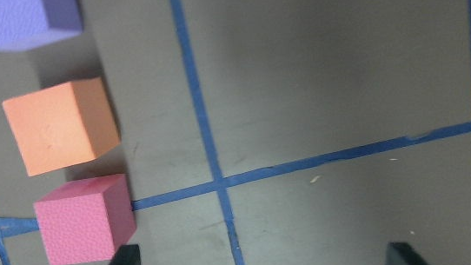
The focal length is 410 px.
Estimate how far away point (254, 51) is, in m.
0.35
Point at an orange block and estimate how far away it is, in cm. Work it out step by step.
Position in the image: (63, 127)
Edge pixels: (16, 139), (111, 112)
Size in pixels = √((111 − 16)² + (139 − 112)²) = 99 px
Real size ≈ 8.0 cm
Depth = focal length × real size ÷ size in pixels = 410 × 8.0 ÷ 99 = 33.1 cm
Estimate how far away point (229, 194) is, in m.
0.39
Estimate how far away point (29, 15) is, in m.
0.29
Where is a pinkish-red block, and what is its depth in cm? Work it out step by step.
Position in the image: (86, 221)
Edge pixels: (40, 231), (131, 211)
Size in pixels = √((131 − 40)² + (231 − 211)²) = 93 px
Real size ≈ 7.9 cm
Depth = focal length × real size ÷ size in pixels = 410 × 7.9 ÷ 93 = 34.8 cm
